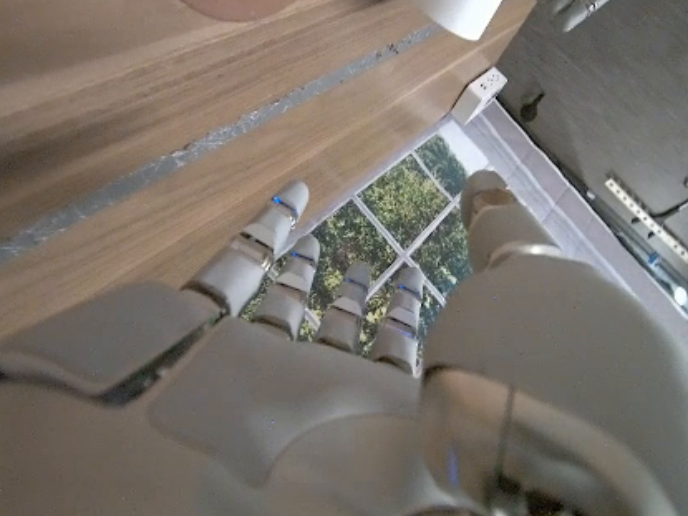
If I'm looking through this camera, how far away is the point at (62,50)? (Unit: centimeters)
14.9
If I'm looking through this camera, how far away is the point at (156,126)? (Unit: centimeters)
21.2
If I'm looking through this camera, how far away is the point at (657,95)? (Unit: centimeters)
179.0
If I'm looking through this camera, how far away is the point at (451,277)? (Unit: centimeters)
67.8
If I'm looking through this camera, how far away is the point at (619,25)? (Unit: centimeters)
170.2
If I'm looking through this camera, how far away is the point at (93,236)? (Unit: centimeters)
23.1
